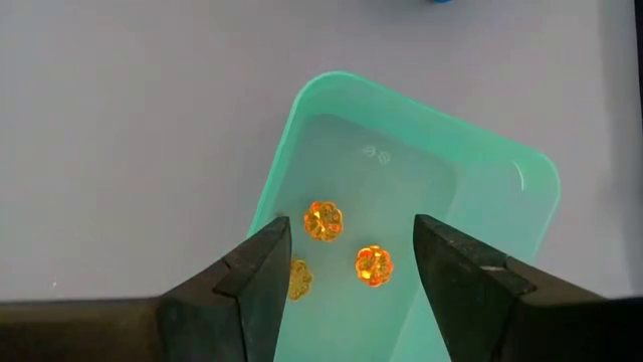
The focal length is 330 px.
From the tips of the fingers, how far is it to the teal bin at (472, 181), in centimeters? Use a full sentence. The teal bin at (472, 181) sits 12.7 centimeters from the gripper's fingertips.
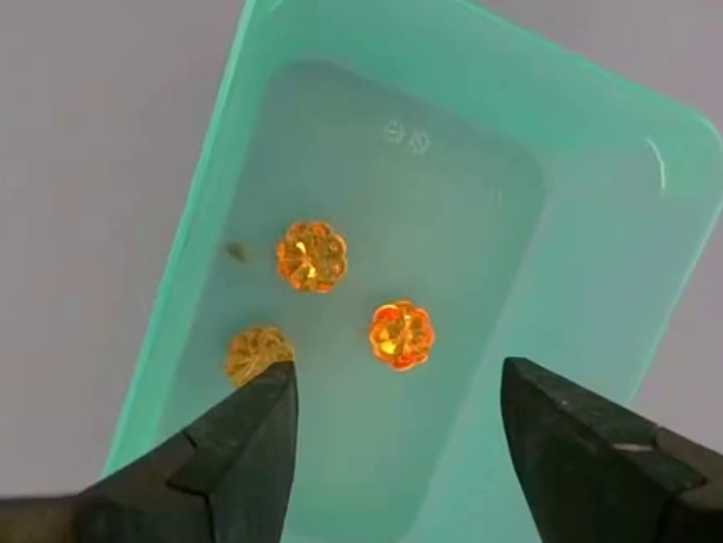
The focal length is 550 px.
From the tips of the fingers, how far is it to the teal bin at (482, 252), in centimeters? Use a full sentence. The teal bin at (482, 252) sits 10.3 centimeters from the gripper's fingertips.
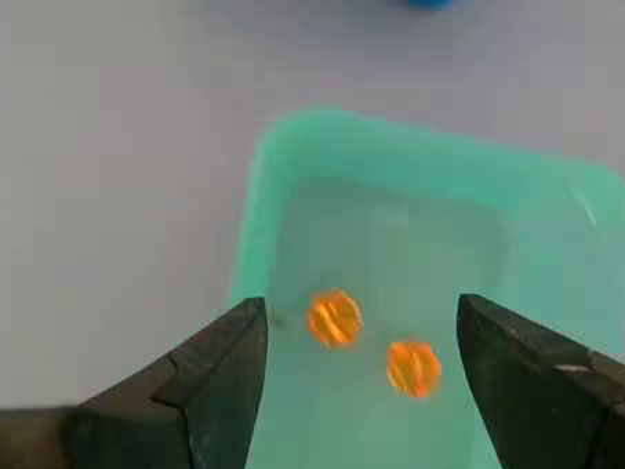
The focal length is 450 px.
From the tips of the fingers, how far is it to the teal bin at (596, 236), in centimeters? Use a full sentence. The teal bin at (596, 236) sits 10.4 centimeters from the gripper's fingertips.
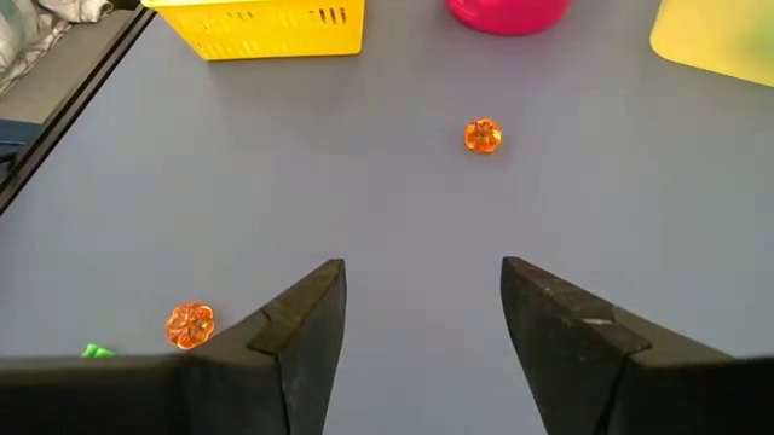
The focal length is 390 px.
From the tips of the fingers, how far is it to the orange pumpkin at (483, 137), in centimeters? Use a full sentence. The orange pumpkin at (483, 137) sits 16.5 centimeters from the gripper's fingertips.
